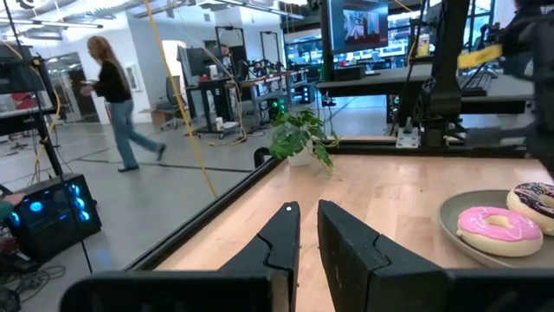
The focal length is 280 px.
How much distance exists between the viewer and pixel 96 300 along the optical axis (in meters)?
0.04

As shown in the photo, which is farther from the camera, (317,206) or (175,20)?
(175,20)

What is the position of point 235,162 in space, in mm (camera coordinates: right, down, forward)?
(-480, 42, 3045)

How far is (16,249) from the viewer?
1.77 meters

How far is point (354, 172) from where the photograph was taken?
0.63m

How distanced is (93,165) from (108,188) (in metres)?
1.03

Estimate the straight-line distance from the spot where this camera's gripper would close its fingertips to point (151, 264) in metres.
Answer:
0.35

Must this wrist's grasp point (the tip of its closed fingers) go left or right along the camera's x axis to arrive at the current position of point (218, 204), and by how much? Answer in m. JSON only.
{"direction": "left", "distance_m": 0.123}

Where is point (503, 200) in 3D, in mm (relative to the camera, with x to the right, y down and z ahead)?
(338, 63, 418)

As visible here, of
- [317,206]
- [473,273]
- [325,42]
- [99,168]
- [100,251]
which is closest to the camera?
[473,273]

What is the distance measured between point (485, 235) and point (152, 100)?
5.67m

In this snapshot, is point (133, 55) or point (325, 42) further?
point (133, 55)

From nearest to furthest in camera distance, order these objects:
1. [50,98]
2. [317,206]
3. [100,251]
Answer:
[317,206]
[100,251]
[50,98]

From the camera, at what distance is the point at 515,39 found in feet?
1.14

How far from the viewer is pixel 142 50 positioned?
5.01 m

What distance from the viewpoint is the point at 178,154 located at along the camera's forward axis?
11.711 ft

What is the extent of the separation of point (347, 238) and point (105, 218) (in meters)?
2.50

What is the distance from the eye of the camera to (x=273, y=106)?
14.145ft

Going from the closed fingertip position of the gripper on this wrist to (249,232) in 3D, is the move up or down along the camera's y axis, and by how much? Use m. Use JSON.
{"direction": "down", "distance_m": 0.099}

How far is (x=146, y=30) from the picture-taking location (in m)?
4.97

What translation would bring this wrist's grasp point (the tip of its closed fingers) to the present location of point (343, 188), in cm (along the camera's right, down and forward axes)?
(11.8, 4.1, 45.2)

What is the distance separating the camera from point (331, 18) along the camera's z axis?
1093 millimetres

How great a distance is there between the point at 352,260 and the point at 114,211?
258.5cm

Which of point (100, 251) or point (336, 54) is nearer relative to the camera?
point (336, 54)

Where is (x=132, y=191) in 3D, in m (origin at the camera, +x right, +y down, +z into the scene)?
(-1.354, 0.308, 2.576)

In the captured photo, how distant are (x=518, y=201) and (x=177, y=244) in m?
0.48

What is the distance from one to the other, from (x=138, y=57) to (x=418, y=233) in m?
5.68
